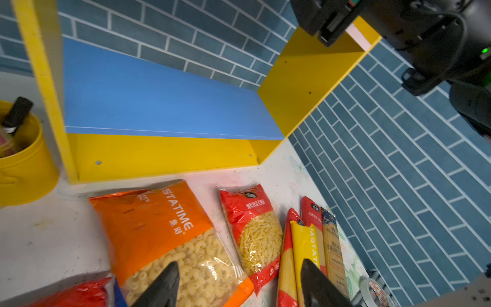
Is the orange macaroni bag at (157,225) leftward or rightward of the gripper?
left
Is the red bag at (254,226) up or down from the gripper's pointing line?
down
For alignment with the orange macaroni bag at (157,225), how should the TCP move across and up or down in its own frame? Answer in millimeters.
134 mm to the left; 123 mm down
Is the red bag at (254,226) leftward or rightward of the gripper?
right
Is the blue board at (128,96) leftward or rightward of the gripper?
left
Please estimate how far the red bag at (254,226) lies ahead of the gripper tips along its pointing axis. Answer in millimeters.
259 mm
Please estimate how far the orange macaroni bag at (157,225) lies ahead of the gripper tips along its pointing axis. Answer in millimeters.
159 mm
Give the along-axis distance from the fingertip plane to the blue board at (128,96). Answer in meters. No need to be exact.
0.27 m
